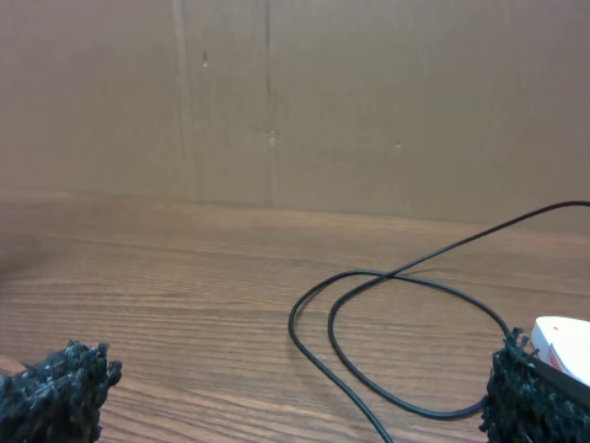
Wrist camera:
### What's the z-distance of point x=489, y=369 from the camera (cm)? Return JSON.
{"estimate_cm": 33.9}

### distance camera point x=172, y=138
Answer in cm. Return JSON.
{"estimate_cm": 65.5}

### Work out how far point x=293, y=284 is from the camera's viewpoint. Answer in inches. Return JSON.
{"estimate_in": 18.1}

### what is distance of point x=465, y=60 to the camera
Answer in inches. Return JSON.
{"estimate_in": 20.4}

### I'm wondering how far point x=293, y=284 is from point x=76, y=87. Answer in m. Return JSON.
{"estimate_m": 0.500}

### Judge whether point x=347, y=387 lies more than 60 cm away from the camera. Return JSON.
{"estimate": false}

